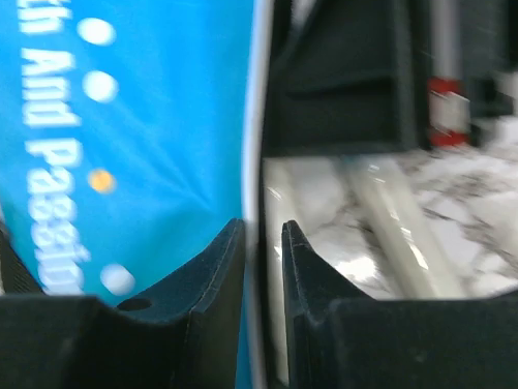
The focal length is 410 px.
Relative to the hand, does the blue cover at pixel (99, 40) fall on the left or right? left
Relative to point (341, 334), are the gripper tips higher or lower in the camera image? higher
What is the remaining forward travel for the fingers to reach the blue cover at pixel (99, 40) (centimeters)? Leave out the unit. 7.4
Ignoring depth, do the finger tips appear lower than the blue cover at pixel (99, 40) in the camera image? yes
